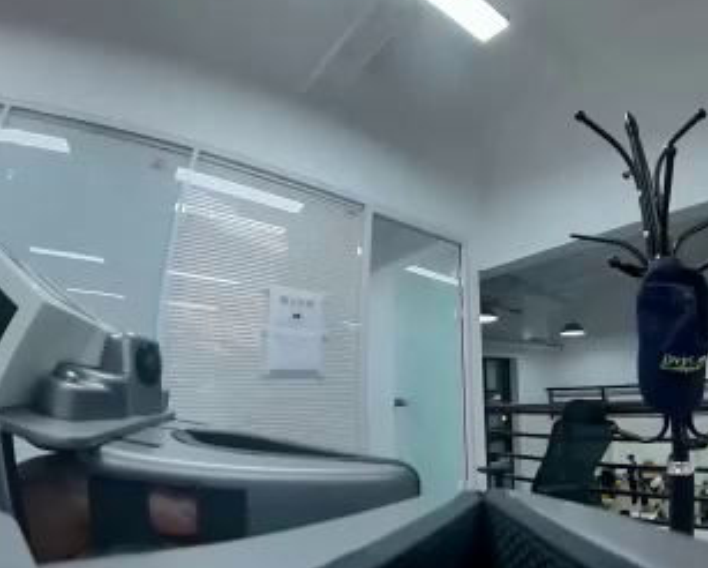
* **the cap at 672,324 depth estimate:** 0.40m
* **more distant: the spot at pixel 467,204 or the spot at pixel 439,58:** the spot at pixel 467,204
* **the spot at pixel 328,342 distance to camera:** 2.14m
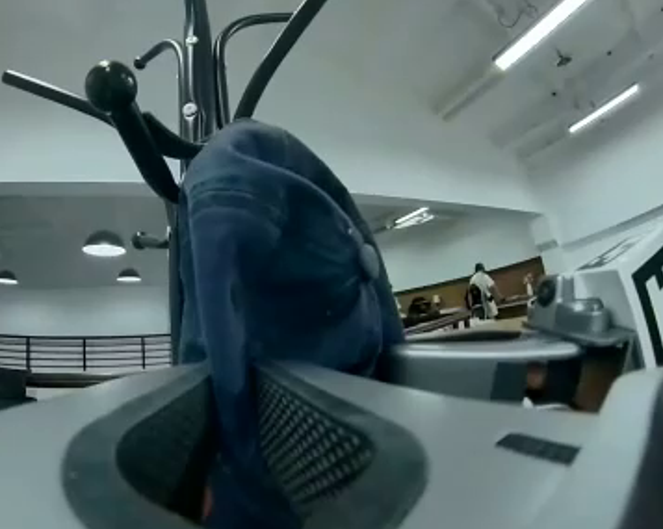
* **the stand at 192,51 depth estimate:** 0.19m
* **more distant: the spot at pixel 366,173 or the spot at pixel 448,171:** the spot at pixel 448,171
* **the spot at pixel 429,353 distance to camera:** 0.14m
